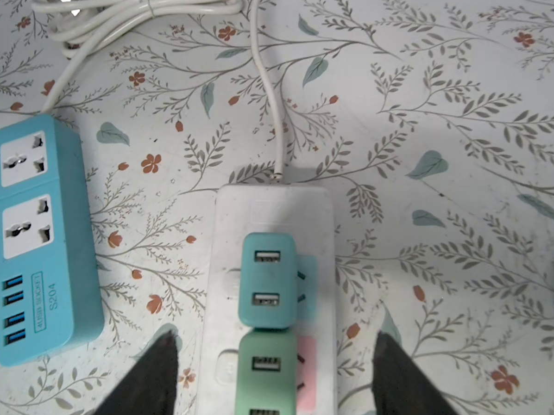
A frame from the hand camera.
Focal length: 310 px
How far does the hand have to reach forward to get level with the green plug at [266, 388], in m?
0.018 m
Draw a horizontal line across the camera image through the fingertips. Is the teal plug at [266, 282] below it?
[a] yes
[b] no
b
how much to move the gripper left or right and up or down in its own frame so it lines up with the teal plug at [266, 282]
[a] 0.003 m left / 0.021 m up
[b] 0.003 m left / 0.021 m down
b
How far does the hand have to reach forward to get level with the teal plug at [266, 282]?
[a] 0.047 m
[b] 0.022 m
a
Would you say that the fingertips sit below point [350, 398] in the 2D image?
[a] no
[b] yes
a
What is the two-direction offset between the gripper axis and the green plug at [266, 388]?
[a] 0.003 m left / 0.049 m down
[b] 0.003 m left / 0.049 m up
a
